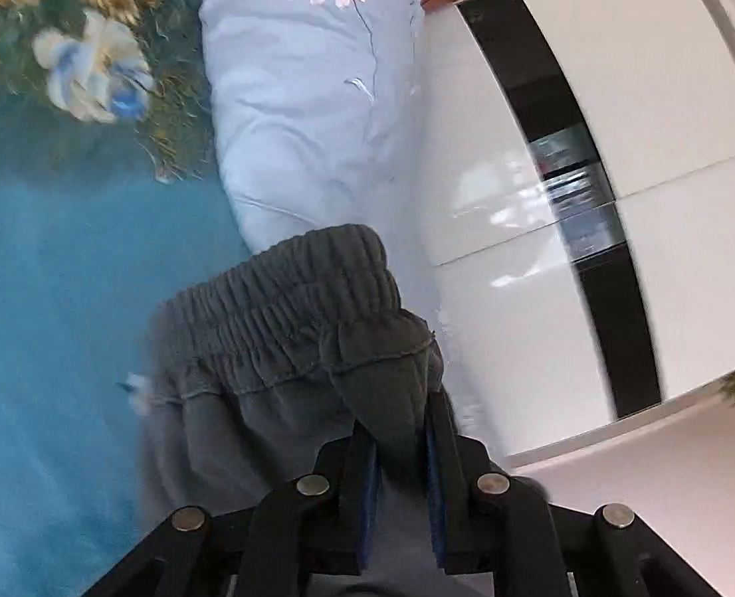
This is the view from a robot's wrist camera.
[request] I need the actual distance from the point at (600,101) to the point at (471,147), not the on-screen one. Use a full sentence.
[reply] The 3D distance between the point at (600,101) and the point at (471,147) comes to 0.256 meters.
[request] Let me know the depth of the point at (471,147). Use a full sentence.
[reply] The point at (471,147) lies at roughly 0.674 meters from the camera.
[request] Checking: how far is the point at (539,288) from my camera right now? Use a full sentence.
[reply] The camera's distance to the point at (539,288) comes out to 0.729 meters.
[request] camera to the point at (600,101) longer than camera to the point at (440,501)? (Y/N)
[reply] Y
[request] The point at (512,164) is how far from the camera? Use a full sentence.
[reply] From the viewpoint of this photo, the point at (512,164) is 0.663 meters away.
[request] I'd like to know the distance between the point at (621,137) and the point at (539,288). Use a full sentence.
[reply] The direct distance between the point at (621,137) and the point at (539,288) works out to 0.330 meters.
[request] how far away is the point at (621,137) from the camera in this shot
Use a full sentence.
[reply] The point at (621,137) lies at roughly 0.578 meters from the camera.
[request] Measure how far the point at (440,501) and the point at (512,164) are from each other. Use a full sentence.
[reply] Between the point at (440,501) and the point at (512,164), the distance is 0.697 meters.
